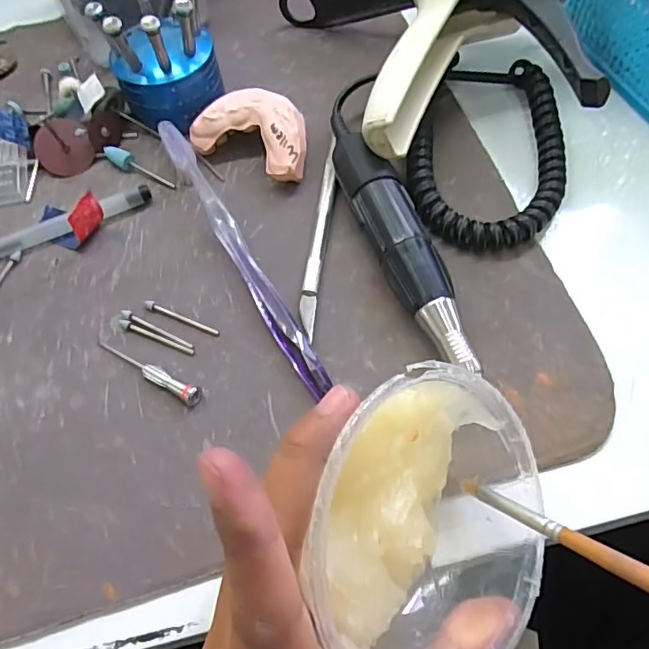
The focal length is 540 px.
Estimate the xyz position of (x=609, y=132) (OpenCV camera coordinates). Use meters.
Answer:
(0.164, -0.110, 0.310)

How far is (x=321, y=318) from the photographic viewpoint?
25.9 centimetres

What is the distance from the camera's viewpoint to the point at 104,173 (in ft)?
1.022

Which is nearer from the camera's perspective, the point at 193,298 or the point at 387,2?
the point at 193,298

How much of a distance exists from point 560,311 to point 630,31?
168 millimetres

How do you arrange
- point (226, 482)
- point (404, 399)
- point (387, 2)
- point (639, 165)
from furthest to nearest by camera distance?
point (387, 2), point (639, 165), point (404, 399), point (226, 482)

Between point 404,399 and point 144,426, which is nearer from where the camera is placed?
point 404,399

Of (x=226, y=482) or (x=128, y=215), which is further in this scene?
(x=128, y=215)

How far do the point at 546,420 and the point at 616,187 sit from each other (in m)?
0.140

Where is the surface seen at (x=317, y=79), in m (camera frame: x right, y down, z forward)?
(-0.004, -0.154, 0.339)

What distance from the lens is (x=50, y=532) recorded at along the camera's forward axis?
0.717 ft

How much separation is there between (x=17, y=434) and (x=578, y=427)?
0.243m

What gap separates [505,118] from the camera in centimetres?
31.7

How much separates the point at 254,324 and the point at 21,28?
1.012 ft

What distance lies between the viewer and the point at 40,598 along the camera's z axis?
0.209 metres

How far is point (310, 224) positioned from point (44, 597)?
0.661ft

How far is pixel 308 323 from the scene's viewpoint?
0.834 feet

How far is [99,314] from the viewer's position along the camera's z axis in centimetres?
26.7

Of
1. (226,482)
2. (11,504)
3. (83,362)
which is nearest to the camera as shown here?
(226,482)

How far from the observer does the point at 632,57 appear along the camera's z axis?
0.978 feet

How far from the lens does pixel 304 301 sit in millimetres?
260

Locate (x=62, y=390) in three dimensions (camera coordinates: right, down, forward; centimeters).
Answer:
(-12.1, 3.0, 24.9)

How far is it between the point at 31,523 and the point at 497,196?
0.875ft
